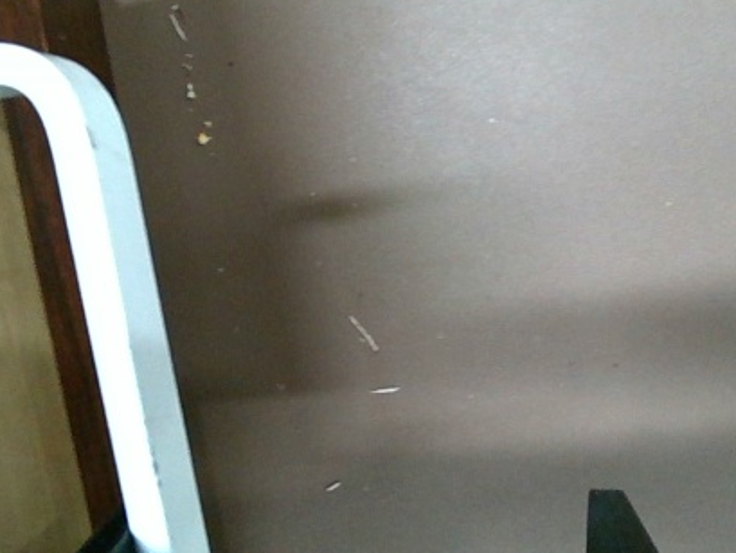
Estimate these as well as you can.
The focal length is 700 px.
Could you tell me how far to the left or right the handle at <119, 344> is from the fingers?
left: 1.8 in

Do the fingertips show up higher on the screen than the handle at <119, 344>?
no

